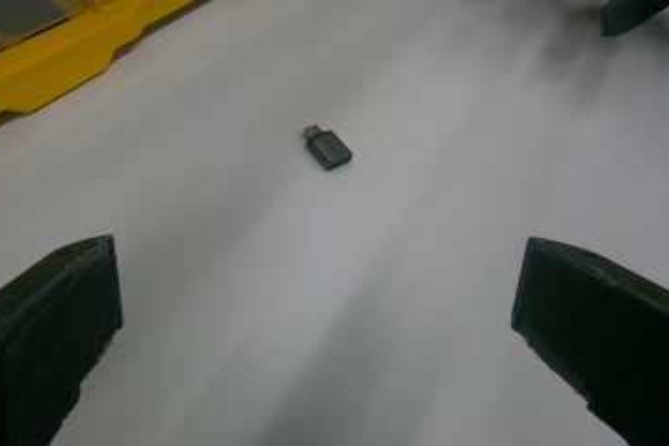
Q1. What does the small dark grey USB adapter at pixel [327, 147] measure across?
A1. roughly 0.015 meters

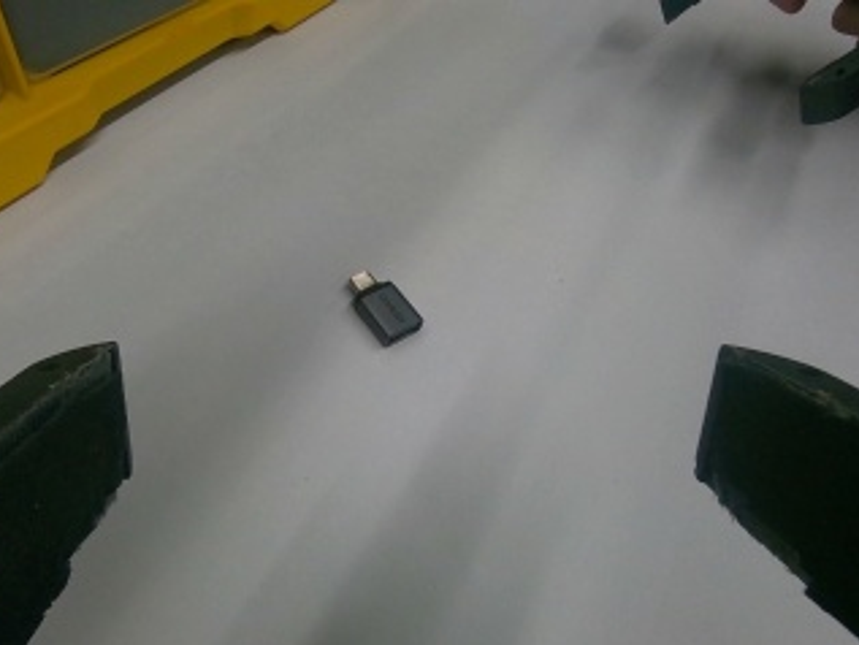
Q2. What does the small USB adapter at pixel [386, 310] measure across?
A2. roughly 0.016 meters

